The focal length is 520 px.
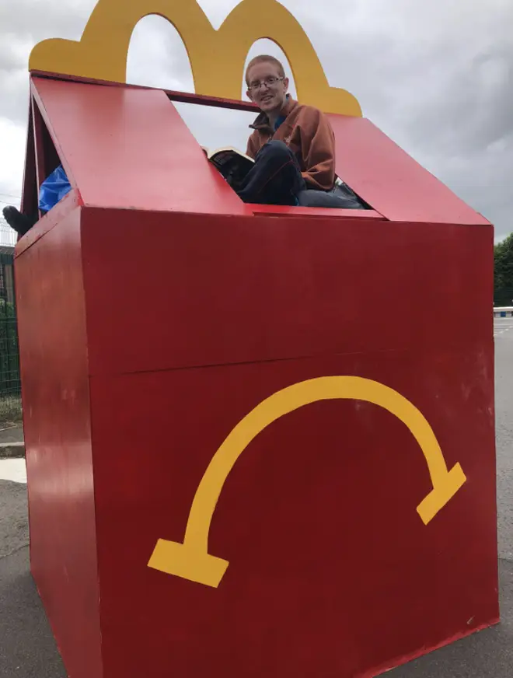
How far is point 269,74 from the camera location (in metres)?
2.04

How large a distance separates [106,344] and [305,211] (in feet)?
2.31

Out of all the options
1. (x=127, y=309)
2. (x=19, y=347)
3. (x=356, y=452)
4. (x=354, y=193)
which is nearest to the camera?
(x=127, y=309)

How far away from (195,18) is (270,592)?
2.11 metres

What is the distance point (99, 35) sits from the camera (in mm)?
1923

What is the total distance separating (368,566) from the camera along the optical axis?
63.7 inches

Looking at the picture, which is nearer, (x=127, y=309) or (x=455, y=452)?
(x=127, y=309)

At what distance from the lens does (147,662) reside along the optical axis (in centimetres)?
130

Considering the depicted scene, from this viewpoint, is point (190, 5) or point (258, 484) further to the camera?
point (190, 5)

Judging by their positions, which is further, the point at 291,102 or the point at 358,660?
the point at 291,102

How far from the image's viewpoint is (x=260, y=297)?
141 centimetres

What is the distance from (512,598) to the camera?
81.9 inches

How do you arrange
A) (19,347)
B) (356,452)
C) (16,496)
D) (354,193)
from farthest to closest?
1. (16,496)
2. (19,347)
3. (354,193)
4. (356,452)

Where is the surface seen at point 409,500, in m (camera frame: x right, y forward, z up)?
(0.49, 1.68, -0.52)

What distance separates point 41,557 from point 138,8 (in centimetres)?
219

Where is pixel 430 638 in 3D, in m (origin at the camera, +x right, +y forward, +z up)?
(0.59, 1.76, -1.01)

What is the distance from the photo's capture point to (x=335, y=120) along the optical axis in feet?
7.58

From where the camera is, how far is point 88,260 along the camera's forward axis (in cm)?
120

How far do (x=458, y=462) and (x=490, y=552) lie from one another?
1.28 feet

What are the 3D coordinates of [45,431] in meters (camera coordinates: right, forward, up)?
(-0.73, 1.82, -0.32)

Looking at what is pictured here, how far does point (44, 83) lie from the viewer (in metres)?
1.74

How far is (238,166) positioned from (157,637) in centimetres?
141

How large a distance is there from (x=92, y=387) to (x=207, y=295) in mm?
364
